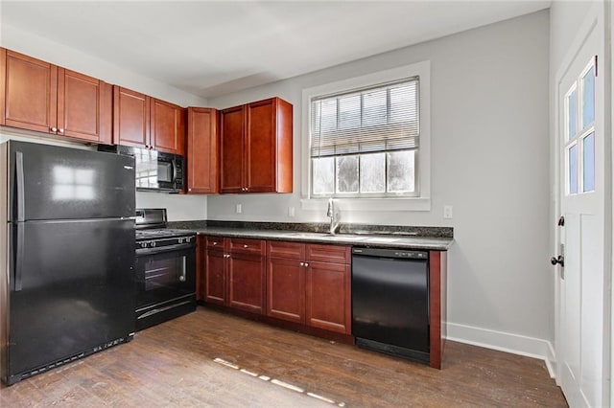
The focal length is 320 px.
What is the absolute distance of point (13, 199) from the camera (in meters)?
2.15

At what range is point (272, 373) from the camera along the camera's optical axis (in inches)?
90.8

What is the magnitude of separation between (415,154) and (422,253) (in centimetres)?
112

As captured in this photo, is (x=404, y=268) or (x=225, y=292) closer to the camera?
(x=404, y=268)

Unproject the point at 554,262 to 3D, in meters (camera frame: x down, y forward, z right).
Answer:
(0.38, 2.05, 1.60)

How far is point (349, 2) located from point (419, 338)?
260 centimetres

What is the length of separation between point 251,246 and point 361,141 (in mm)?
1607

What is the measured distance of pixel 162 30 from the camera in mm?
2775

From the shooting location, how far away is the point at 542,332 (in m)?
2.53

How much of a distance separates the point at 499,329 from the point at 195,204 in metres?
3.75

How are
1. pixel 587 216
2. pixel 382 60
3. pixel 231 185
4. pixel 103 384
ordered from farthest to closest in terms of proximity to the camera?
pixel 231 185 → pixel 382 60 → pixel 103 384 → pixel 587 216

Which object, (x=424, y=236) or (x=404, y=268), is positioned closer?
(x=404, y=268)

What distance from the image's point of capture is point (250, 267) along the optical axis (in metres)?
3.33

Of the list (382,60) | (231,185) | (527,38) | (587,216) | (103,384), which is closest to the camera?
(587,216)

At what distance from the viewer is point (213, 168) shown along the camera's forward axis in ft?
12.9

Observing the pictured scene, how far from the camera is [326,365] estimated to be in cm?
242

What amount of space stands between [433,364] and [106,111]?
3.67 metres

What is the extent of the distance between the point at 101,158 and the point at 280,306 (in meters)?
2.07

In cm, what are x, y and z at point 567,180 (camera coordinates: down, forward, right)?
(-15, 201, 165)

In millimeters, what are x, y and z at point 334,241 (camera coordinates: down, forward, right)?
(332, 2783, 240)

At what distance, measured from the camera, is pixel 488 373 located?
2287 millimetres

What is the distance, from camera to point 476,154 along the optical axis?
2777 millimetres

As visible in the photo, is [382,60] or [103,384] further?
[382,60]
